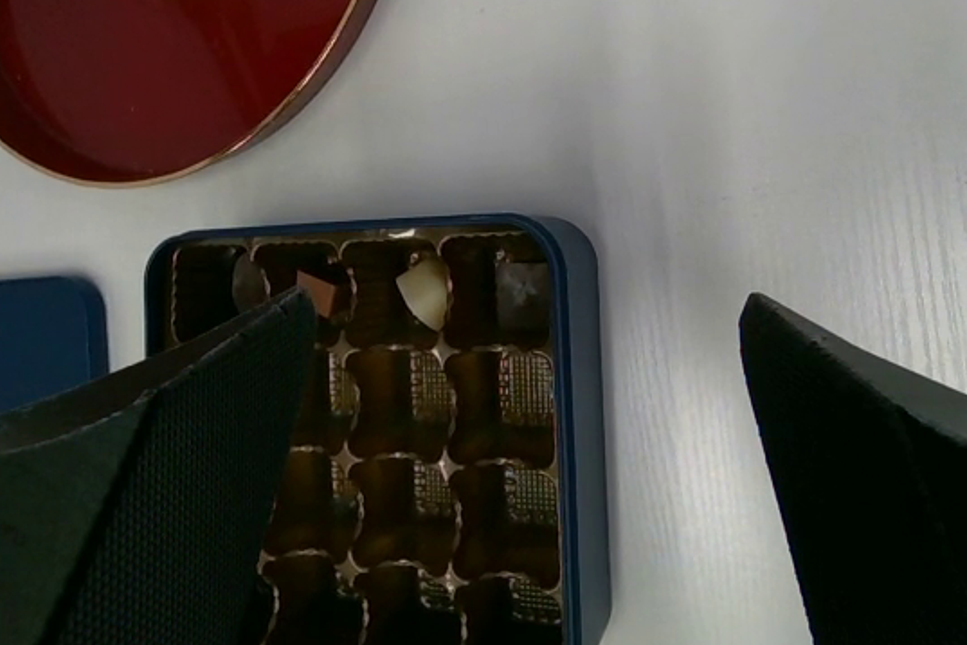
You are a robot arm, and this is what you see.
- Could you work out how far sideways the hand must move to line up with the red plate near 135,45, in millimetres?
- 211 mm left.
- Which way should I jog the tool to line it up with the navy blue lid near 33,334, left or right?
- Left.
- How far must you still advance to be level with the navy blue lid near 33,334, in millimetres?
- 117 mm.
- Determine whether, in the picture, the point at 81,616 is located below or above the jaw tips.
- Below.
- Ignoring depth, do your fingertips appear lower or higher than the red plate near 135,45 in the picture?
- Lower.
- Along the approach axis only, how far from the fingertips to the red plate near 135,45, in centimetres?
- 22.5 cm.
